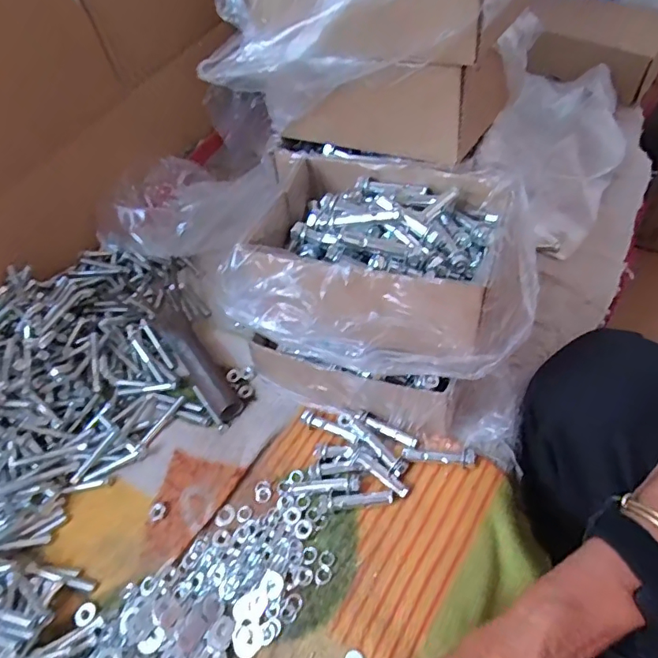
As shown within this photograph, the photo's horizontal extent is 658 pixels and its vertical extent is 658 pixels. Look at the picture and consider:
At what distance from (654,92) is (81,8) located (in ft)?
2.62

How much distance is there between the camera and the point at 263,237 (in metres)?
0.36

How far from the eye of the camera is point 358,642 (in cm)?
33.3

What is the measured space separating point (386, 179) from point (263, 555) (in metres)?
0.31

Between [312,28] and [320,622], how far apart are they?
383 mm

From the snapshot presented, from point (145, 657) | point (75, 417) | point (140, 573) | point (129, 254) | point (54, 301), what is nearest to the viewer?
point (145, 657)

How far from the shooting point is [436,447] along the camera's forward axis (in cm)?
40.3

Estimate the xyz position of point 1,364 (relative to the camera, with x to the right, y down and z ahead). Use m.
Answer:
(-0.291, 0.031, 0.441)

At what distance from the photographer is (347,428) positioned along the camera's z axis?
1.385ft

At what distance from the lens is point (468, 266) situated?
34.1 centimetres

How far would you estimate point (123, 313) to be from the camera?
519 mm

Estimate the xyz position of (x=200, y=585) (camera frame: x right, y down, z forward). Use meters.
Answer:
(-0.095, 0.189, 0.366)

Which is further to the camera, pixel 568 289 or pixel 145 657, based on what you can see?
pixel 568 289

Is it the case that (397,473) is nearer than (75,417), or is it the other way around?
(397,473)

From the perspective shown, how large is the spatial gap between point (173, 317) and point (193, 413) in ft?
0.34

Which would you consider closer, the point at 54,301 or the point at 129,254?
the point at 54,301

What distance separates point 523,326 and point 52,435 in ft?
1.32

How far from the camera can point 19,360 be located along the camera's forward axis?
0.44 metres

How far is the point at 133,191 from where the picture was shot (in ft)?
1.89

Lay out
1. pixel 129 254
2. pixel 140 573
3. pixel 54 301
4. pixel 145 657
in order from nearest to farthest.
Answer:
pixel 145 657, pixel 140 573, pixel 54 301, pixel 129 254

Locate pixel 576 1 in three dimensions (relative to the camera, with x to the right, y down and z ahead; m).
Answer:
(0.353, -0.468, 0.706)

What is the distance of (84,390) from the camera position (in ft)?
1.52

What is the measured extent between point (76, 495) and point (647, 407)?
462mm
